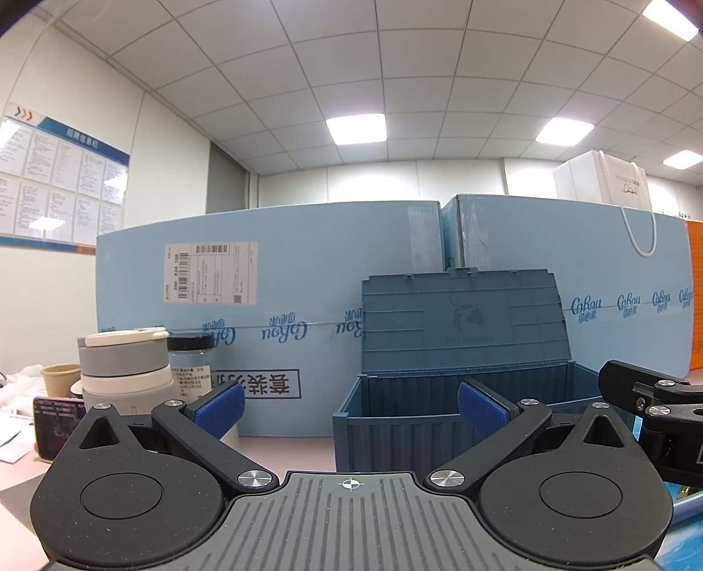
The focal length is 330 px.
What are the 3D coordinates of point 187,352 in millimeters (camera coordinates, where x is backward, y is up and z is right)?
(-292, -48, -162)

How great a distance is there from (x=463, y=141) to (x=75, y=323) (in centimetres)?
402.0

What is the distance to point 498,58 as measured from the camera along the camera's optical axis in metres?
1.77

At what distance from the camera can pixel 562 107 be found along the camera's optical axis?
2275 mm

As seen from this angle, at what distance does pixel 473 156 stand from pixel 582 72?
2081 mm

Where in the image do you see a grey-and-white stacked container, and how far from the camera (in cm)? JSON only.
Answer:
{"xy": [125, 374], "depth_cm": 18.1}

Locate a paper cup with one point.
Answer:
(59, 380)

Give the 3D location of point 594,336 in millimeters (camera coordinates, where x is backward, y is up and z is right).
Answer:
(-330, -41, 304)

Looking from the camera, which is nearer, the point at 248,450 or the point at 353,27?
the point at 248,450

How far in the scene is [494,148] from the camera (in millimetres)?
3408

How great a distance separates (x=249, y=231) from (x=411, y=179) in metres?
3.91

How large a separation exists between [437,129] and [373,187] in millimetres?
1169

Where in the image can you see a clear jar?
(190, 364)

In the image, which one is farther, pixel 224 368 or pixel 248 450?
pixel 224 368

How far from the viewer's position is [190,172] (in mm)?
2653

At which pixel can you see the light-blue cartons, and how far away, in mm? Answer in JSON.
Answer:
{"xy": [286, 272], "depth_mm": 362}

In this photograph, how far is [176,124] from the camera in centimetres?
232.1

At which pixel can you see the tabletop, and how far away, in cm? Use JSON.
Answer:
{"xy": [281, 452], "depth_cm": 32.6}

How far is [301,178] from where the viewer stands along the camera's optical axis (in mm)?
4071

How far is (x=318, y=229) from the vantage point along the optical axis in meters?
0.36

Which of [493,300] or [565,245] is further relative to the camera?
[565,245]

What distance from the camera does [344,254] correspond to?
1.185 feet
